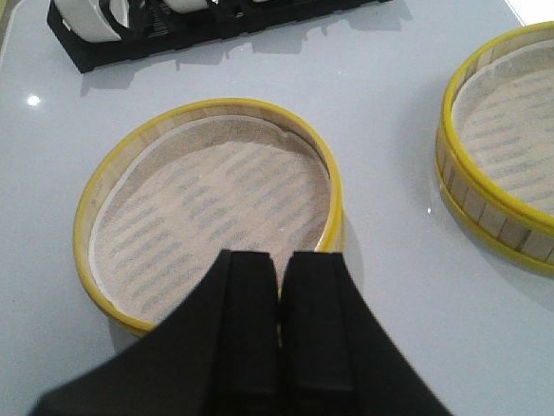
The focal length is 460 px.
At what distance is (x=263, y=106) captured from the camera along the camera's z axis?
0.420m

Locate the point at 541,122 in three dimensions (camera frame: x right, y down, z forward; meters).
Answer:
(0.226, -0.073, 0.397)

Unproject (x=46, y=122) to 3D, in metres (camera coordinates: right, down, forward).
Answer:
(-0.272, -0.101, 0.548)

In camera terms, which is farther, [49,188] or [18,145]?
[18,145]

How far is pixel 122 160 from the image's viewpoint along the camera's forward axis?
435 millimetres

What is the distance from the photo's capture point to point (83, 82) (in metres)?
0.574

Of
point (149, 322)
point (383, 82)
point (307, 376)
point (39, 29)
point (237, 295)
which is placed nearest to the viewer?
point (307, 376)

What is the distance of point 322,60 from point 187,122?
0.180 meters

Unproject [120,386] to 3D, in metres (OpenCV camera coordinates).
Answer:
(-0.022, 0.025, 0.069)

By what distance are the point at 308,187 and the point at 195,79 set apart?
9.03 inches

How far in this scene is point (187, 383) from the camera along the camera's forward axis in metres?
0.070

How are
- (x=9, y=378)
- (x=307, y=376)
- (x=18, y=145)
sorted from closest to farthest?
(x=307, y=376)
(x=9, y=378)
(x=18, y=145)

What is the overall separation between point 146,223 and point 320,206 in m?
0.161

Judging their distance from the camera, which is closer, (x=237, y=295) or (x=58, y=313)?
(x=237, y=295)

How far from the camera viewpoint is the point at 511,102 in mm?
412

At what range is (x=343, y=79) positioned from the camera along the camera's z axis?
0.505m

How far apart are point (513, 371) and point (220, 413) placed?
0.322 m

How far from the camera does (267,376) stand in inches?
3.03

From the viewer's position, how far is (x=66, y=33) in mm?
543

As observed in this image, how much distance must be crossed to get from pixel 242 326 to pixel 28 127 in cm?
55.3

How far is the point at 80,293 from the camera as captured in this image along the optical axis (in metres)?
0.430

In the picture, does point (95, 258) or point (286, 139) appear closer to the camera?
point (95, 258)

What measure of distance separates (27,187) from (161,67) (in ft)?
0.672
